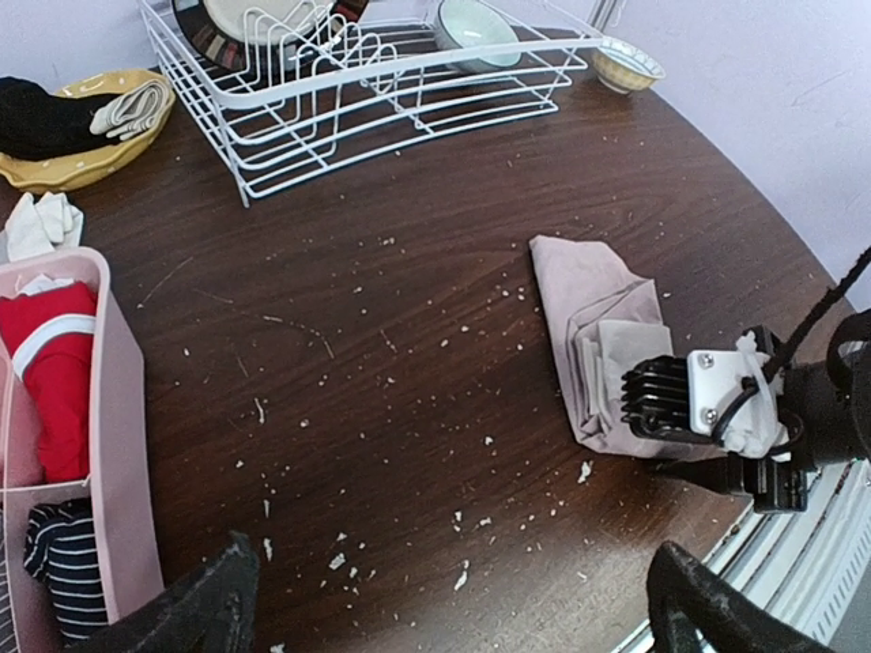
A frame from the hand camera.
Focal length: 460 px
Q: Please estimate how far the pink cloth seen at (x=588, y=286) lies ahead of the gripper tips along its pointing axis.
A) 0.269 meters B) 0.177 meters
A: A) 0.269 meters
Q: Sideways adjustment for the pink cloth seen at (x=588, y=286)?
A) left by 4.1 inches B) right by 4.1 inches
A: B) right by 4.1 inches
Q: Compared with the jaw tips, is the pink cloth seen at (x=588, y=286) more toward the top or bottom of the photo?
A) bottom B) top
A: B) top
